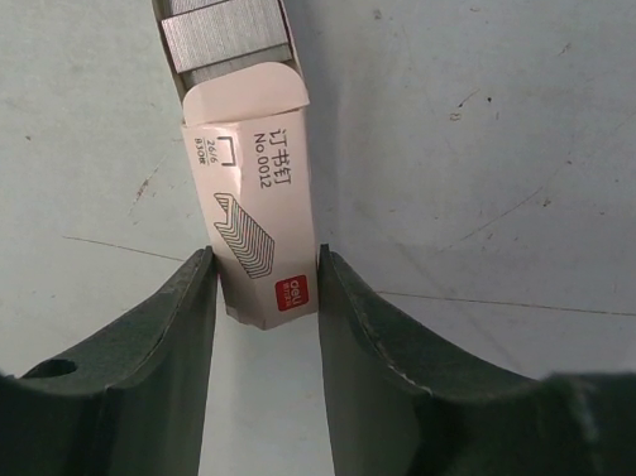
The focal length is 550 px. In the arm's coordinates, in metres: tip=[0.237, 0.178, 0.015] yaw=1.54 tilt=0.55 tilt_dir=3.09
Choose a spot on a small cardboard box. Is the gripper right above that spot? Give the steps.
Small cardboard box: at (245, 134)
Where the gripper would land: (265, 260)
Offset right in the picture ~ -0.005 m
Offset up in the picture ~ 0.039 m
Picture right, in the arm's axes = (cos(yaw), sin(yaw)) = (cos(1.54), sin(1.54)) = (0.031, 1.000)
Picture up, in the arm's axes = (-sin(yaw), cos(yaw)) = (-1.000, 0.031)
Move = offset right * picture right + offset up * picture up = -0.005 * (0.031, 1.000) + 0.039 * (-1.000, 0.031) = (-0.039, -0.004) m
New position = tip + move = (0.237, 0.178) + (-0.039, -0.004) = (0.198, 0.174) m
Distance to move = sqrt((-0.039)**2 + (-0.004)**2) = 0.039 m
Lined up (within 0.02 m)? 0.039 >= 0.02, so no
